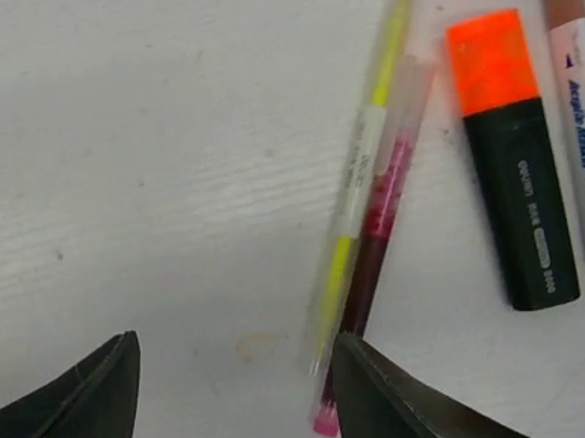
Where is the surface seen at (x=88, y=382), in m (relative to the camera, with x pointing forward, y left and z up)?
(0.104, 0.037, -0.030)

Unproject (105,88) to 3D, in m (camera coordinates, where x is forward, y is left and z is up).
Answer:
(0.224, 0.071, 0.050)

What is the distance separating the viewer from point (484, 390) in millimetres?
224

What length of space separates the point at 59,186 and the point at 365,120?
118mm

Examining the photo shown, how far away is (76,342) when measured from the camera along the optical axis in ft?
0.722

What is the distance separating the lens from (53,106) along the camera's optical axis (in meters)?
0.223

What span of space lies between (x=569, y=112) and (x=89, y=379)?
0.193 m

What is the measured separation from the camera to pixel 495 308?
225 millimetres

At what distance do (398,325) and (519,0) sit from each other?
0.418 feet

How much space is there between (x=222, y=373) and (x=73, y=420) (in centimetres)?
13.6

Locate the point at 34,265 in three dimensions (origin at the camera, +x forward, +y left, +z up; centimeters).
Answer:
(22.1, 10.0, -1.8)

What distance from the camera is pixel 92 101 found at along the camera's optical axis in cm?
22.4

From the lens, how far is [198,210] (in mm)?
223

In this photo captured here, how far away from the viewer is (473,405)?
22.4 cm

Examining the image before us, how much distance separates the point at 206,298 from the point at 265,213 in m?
0.039

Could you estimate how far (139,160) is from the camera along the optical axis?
22.3 centimetres

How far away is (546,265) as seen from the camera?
21.5cm

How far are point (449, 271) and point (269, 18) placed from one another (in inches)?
4.54
